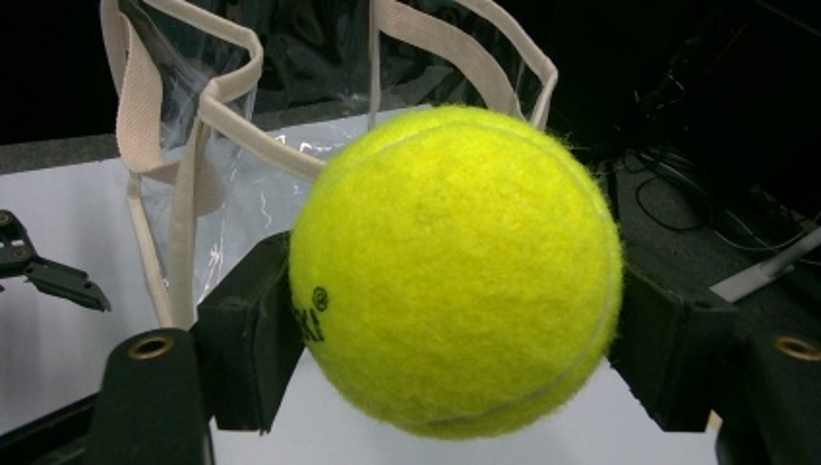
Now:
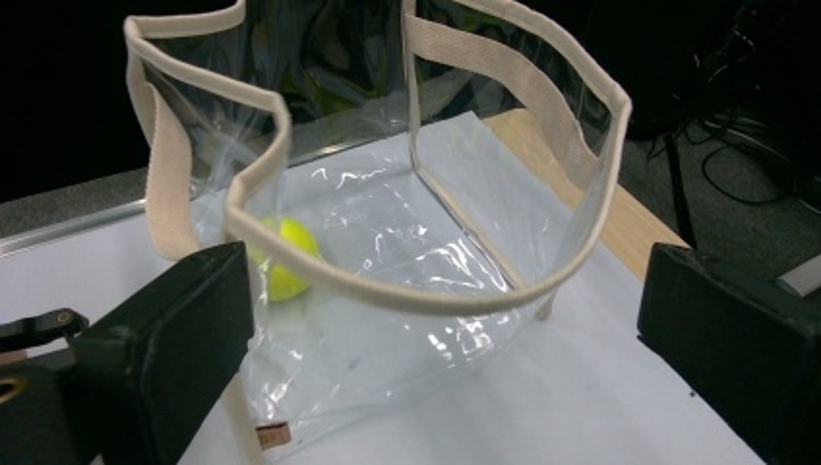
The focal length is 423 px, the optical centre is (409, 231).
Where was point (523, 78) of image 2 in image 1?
[473, 59]
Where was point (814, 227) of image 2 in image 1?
[724, 255]
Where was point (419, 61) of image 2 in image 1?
[383, 37]
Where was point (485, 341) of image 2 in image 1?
hidden
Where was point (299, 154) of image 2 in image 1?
[261, 122]
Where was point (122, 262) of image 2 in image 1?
[69, 204]
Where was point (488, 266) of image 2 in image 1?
hidden
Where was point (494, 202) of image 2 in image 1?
hidden
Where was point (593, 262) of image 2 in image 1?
hidden
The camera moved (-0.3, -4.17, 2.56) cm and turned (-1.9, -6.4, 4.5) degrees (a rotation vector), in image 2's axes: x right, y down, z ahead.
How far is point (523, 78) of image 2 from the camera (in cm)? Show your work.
In image 1: (473, 59)
Lens distortion: small
Without the rotation = (473, 59) rotated by (1.9, 6.4, -4.5) degrees = (509, 32)
Disparity in y = 32 - 78 = -46 px
Pixels from centre = 32 - 231 = -199 px
Depth = (focal length · move down - pixels from centre · move ahead) / disparity = (423 · (-4.17) - (-199) · 2.56) / (-46) = (-1763.91 - (-509.44)) / (-46) = -1254.47 / (-46) = 27.3 cm
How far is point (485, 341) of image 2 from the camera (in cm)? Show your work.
In image 1: hidden, so can't triangulate
Estimated depth ≈ 33.6 cm
